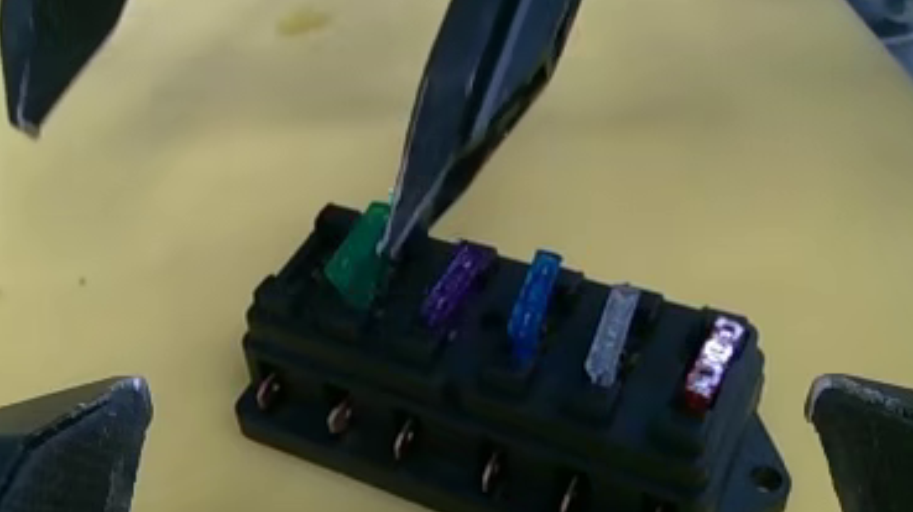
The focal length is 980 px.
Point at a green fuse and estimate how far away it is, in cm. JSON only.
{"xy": [352, 270], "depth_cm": 17.6}
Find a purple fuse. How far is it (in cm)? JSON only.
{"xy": [473, 258], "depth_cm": 17.8}
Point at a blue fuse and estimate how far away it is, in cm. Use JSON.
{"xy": [528, 315], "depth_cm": 16.4}
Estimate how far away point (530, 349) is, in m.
0.164
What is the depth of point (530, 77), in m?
0.162
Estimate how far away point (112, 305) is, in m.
0.232
